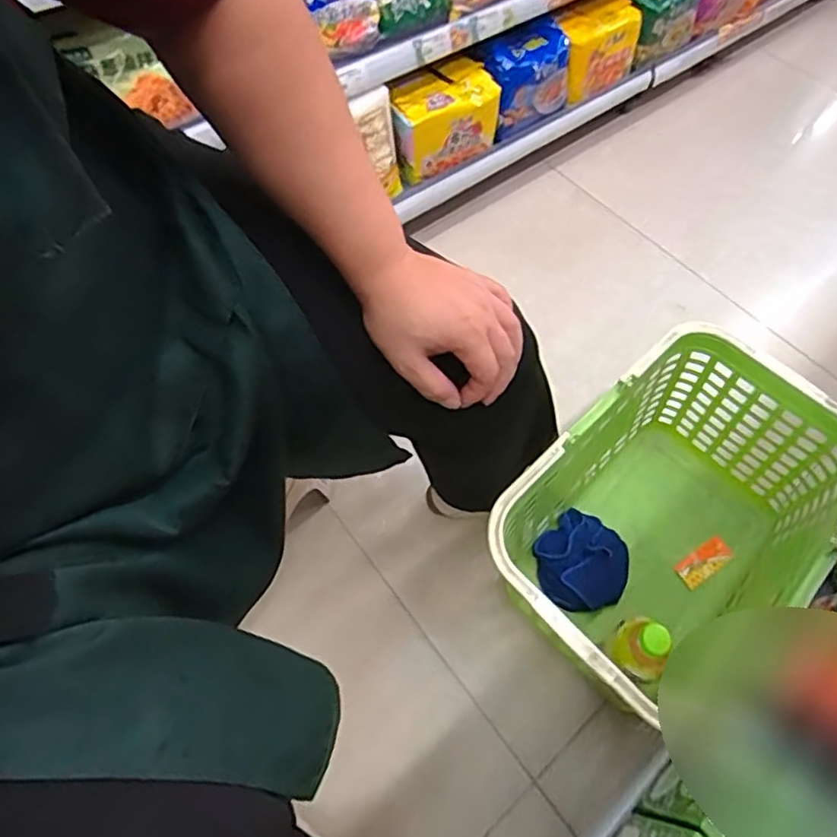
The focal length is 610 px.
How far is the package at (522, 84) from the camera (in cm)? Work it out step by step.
Edge pixels: (547, 16), (496, 142)
Real size ≈ 26.0 cm
Size in pixels = sqrt((547 - 496)^2 + (142 - 16)^2) = 136 px
Depth = focal length * real size / size in pixels = 610 * 26.0 / 136 = 116.6 cm
